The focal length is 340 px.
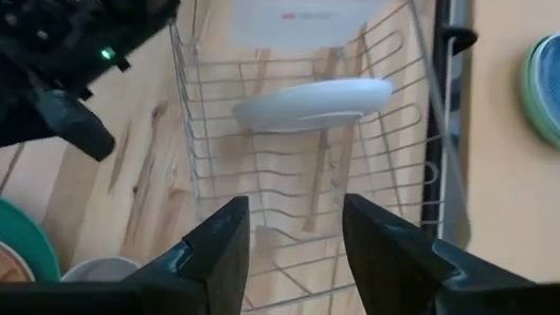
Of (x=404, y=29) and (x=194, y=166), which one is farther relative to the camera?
(x=404, y=29)

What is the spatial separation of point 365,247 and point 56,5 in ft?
0.862

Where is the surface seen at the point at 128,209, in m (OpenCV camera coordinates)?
(-0.195, 0.067, 0.428)

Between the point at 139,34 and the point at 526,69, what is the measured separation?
73.5cm

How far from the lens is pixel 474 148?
25.60 inches

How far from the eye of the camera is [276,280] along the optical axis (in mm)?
476

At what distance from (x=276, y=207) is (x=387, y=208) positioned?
0.188 m

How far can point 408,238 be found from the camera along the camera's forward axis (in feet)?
0.245

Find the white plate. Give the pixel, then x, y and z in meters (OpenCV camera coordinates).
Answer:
(314, 103), at (0.037, -0.058, 0.368)

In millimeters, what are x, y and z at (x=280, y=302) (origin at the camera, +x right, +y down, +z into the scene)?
(-1, 201, 471)

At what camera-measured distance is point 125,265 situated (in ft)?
1.187

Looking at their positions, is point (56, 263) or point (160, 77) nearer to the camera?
point (56, 263)

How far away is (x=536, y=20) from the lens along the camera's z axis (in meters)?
0.778

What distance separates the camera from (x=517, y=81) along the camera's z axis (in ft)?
2.366

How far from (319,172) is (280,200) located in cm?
7.7

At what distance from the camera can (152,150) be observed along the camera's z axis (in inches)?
17.83

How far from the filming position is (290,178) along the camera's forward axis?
513 millimetres
